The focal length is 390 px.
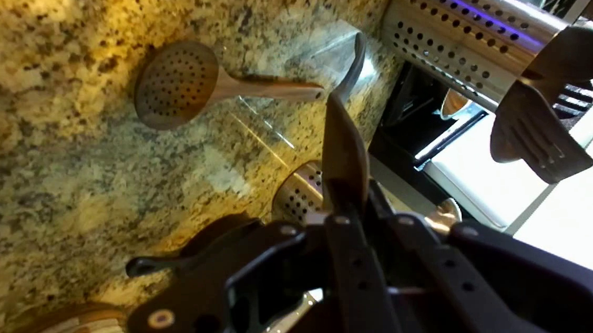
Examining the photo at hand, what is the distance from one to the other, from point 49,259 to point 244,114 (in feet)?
0.778

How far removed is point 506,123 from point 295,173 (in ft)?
0.979

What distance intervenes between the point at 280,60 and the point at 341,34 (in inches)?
3.79

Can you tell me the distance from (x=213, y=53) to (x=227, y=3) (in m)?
0.043

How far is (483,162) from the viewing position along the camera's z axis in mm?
754

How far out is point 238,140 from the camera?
44.9 centimetres

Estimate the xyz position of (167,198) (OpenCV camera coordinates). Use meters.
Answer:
(-0.143, 0.036, 0.424)

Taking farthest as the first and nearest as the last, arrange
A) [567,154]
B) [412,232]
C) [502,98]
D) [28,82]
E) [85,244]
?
[502,98], [567,154], [85,244], [28,82], [412,232]

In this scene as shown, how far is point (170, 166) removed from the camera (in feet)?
1.285

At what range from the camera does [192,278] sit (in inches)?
3.83

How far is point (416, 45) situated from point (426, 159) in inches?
11.64

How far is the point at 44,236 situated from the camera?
33.1 centimetres

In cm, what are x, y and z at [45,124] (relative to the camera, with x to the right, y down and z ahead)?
(-17.7, -3.0, 26.7)

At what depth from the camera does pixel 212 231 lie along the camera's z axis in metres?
0.535

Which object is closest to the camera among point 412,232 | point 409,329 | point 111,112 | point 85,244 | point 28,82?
point 409,329

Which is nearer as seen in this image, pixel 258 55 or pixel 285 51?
pixel 258 55

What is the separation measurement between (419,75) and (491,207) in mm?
261

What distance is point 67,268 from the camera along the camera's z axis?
0.379m

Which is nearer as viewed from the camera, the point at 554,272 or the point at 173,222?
the point at 554,272

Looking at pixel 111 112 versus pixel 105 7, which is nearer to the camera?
pixel 105 7

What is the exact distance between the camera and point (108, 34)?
0.259 metres

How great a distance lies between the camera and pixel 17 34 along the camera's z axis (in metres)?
0.221

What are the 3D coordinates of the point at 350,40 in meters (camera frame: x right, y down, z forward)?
(0.067, -0.157, 0.483)
